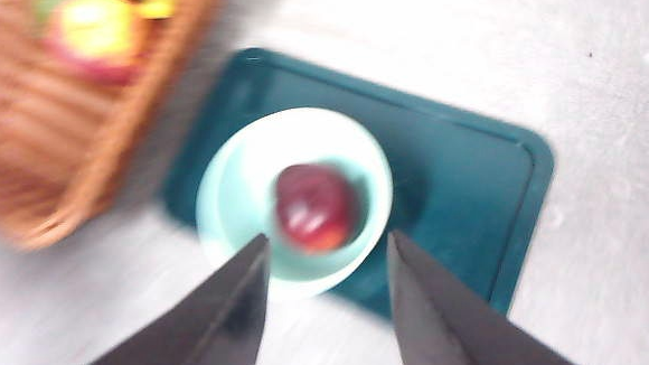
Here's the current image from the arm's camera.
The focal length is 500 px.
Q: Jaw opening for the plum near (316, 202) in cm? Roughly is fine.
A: about 5 cm
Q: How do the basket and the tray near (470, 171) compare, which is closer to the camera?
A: the tray
